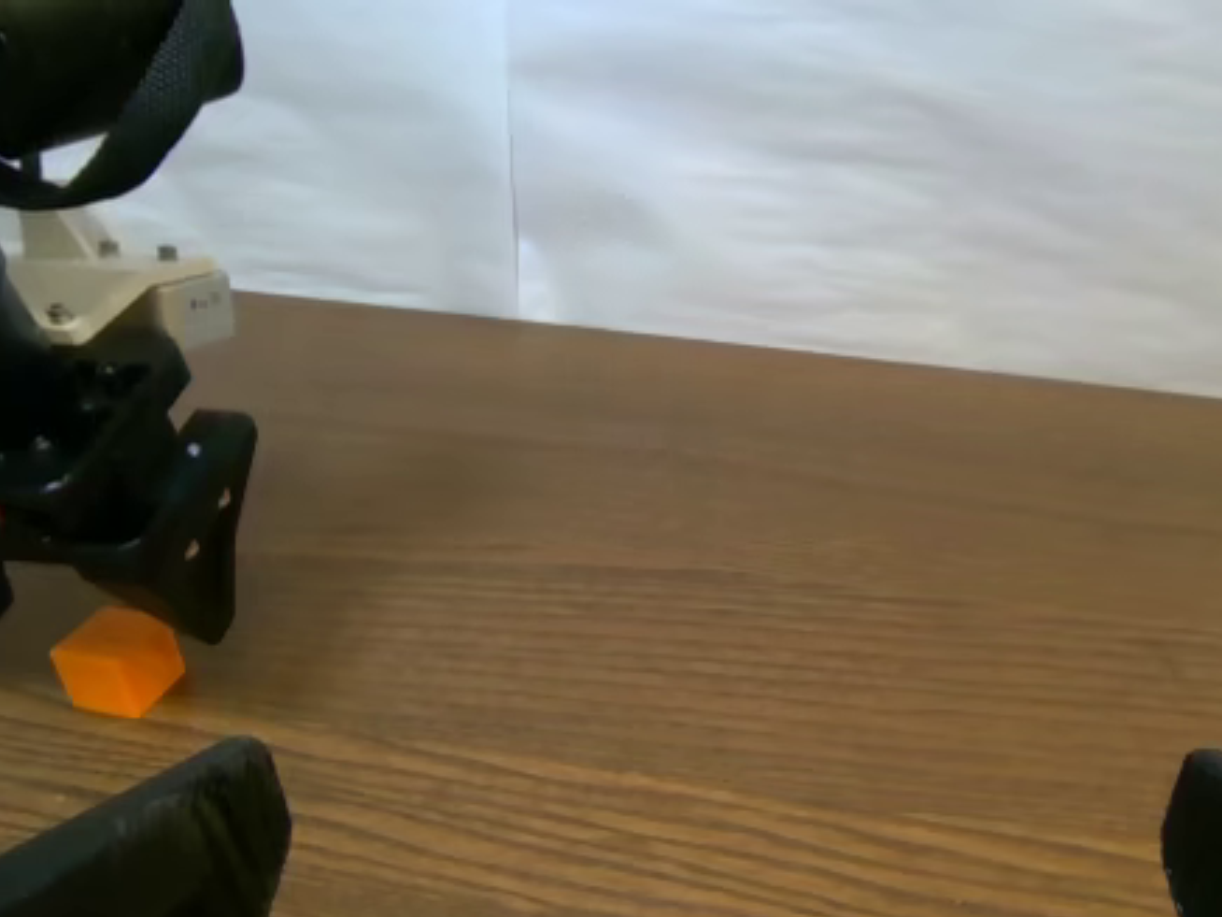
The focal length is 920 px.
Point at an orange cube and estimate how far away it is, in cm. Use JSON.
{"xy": [116, 666], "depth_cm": 30.9}
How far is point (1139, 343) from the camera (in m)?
0.59
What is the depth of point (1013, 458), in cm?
51.5
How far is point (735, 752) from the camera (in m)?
0.33
